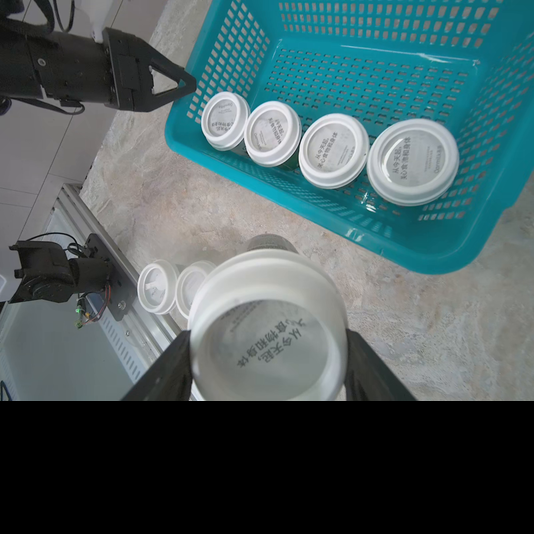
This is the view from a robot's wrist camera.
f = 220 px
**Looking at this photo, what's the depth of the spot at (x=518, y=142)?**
6.0 inches.

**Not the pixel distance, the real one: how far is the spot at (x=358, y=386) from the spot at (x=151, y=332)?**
17.4 inches.

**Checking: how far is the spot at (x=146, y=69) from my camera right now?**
10.7 inches.

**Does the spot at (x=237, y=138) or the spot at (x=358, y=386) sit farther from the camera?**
The spot at (x=237, y=138).

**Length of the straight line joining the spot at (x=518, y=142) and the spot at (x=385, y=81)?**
7.3 inches.

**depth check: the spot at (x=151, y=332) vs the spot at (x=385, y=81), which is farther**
The spot at (x=151, y=332).

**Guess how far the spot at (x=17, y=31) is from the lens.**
8.2 inches.

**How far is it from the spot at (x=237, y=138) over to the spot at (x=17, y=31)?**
8.5 inches.

